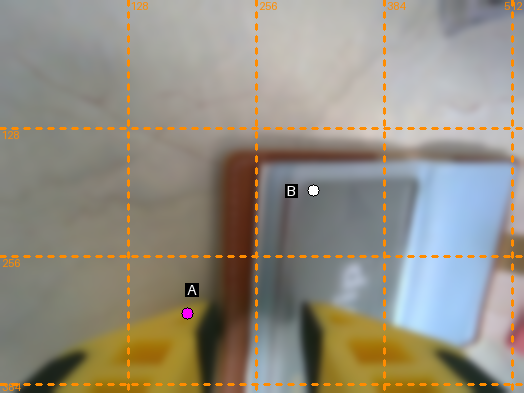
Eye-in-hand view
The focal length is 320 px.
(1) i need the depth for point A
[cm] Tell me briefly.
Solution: About 8.1 centimetres.
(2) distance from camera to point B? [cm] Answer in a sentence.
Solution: I'd say 9.4 centimetres.
